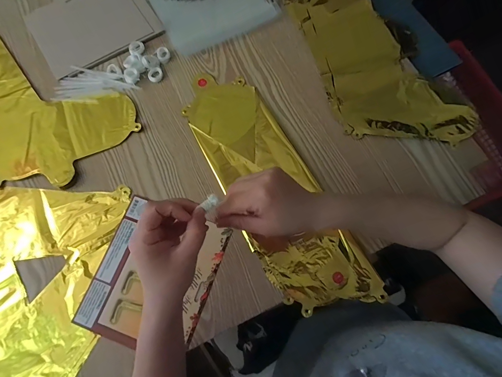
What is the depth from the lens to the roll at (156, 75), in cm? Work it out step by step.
Edge pixels: (156, 67), (156, 82)
Real span across the line of sight: about 2.8 cm
Span in pixels = 82 - 67 = 15 px
Focal length: about 270 px
Depth = focal length * real span / span in pixels = 270 * 2.8 / 15 = 50.4 cm
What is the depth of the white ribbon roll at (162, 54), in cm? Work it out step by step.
Edge pixels: (158, 47), (167, 62)
Real span across the line of sight: about 3.0 cm
Span in pixels = sqrt((167 - 158)^2 + (62 - 47)^2) = 17 px
Depth = focal length * real span / span in pixels = 270 * 3.0 / 17 = 47.6 cm
